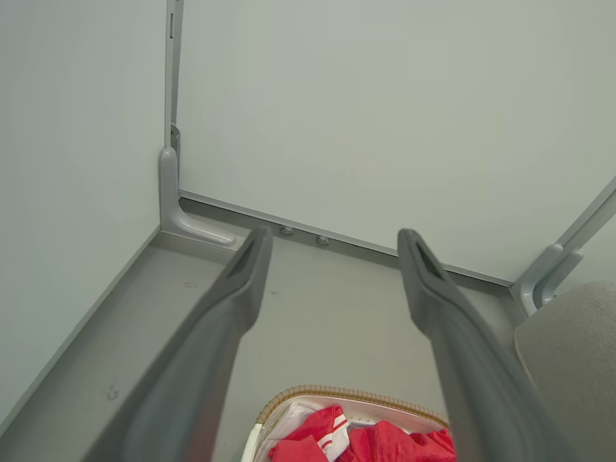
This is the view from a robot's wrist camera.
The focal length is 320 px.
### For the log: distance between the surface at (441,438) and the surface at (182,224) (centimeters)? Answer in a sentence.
That's roughly 56.5 cm.

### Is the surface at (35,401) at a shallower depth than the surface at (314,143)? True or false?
true

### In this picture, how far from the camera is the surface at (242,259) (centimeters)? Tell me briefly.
Approximately 9.1 cm.

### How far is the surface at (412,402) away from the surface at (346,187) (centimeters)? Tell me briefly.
Roughly 45.3 cm in a straight line.

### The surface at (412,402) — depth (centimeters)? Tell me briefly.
Looks like 57.8 cm.

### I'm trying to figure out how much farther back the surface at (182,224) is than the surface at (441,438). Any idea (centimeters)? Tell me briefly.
Estimated 23.7 cm.

